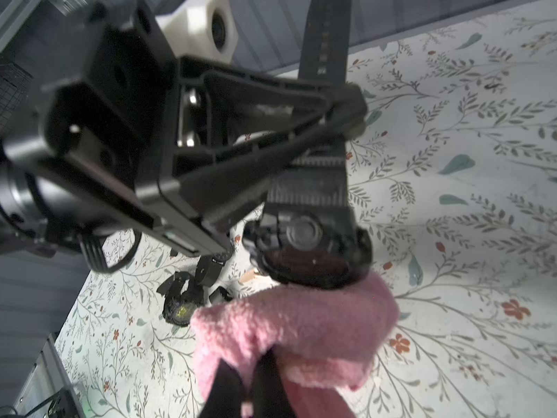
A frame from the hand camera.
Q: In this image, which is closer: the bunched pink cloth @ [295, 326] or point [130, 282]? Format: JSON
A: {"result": "bunched pink cloth @ [295, 326]"}
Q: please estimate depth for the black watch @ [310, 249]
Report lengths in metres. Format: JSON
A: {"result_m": 0.088}
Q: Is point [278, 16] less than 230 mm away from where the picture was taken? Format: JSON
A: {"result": false}
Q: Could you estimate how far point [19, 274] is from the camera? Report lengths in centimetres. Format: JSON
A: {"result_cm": 49.5}
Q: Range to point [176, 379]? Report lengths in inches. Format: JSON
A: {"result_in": 13.1}
